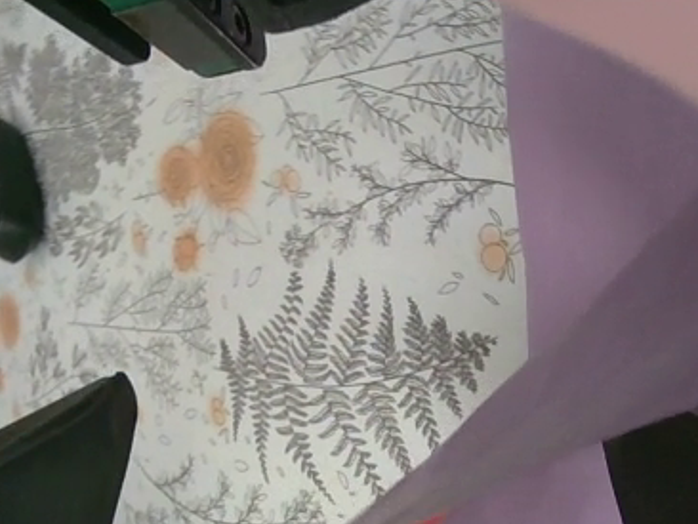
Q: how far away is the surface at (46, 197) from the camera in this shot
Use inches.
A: 19.3 in
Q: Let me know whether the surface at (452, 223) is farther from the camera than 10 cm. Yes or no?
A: yes
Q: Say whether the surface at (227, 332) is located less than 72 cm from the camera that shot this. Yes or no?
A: yes
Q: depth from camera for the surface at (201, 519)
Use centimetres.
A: 38.5 cm
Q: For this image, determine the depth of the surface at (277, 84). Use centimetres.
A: 32.6 cm
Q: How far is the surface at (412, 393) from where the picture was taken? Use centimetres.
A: 28.0 cm
